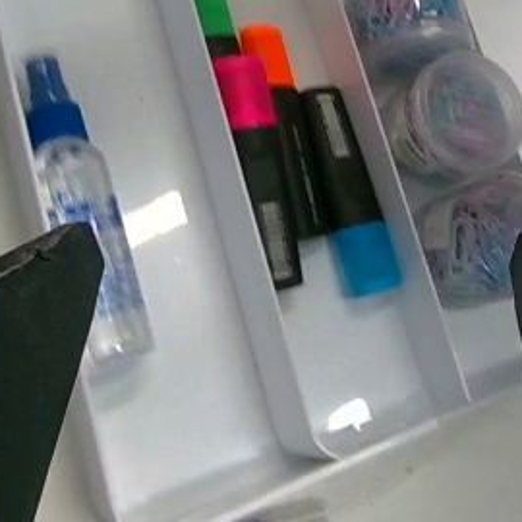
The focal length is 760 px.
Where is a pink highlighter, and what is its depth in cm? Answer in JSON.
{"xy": [238, 74], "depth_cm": 33.5}
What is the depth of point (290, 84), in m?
0.369
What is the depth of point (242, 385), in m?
0.327
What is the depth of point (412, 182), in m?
0.380
